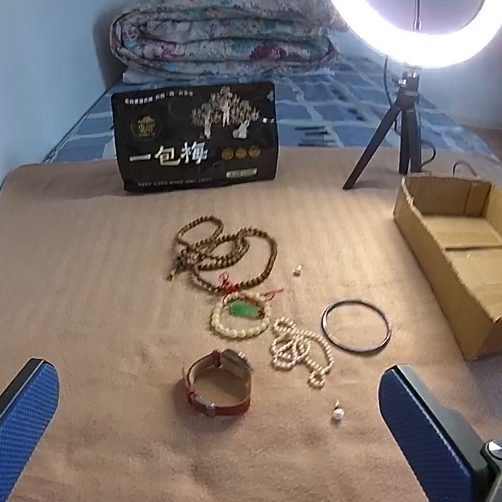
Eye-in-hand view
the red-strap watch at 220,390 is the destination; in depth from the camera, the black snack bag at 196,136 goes closer
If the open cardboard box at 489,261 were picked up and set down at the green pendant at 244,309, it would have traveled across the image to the left.
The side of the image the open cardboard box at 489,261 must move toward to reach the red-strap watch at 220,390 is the left.
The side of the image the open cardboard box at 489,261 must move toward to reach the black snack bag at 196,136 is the left.
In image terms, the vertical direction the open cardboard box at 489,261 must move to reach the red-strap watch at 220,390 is down.
